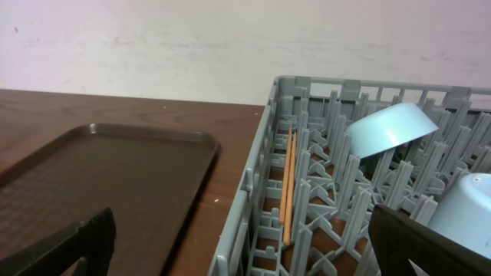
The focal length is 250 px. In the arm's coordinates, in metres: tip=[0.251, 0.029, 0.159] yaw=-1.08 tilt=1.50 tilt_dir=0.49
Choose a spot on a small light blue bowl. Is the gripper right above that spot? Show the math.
Small light blue bowl: pixel (387, 129)
Spot straight below the gripper: below the image
Error right in the image ≈ 0.174 m
Error up in the image ≈ 0.203 m
Image right, in the arm's axes = (cos(yaw), sin(yaw)) = (cos(-1.08), sin(-1.08)) = (0.471, -0.882)
Image up, in the arm's axes = (-sin(yaw), cos(yaw)) = (0.882, 0.471)
Move = error right · image right + error up · image up = 0.174 · (0.471, -0.882) + 0.203 · (0.882, 0.471) = (0.261, -0.058) m
Target = tip + move = (0.251, 0.029) + (0.261, -0.058) = (0.512, -0.029) m
Distance to move = √(0.261² + (-0.058)²) = 0.267 m
Lined up (within 0.02 m)? 0.267 ≥ 0.02, so no
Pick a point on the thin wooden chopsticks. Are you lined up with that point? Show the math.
Thin wooden chopsticks: pixel (290, 185)
Spot straight below the gripper: below the image
Error right in the image ≈ 0.059 m
Error up in the image ≈ 0.193 m
Image right, in the arm's axes = (cos(yaw), sin(yaw)) = (cos(-1.08), sin(-1.08)) = (0.471, -0.882)
Image up, in the arm's axes = (-sin(yaw), cos(yaw)) = (0.882, 0.471)
Move = error right · image right + error up · image up = 0.059 · (0.471, -0.882) + 0.193 · (0.882, 0.471) = (0.198, 0.039) m
Target = tip + move = (0.251, 0.029) + (0.198, 0.039) = (0.449, 0.068) m
Distance to move = √(0.198² + 0.039²) = 0.202 m
Lined up (within 0.02 m)? 0.202 ≥ 0.02, so no
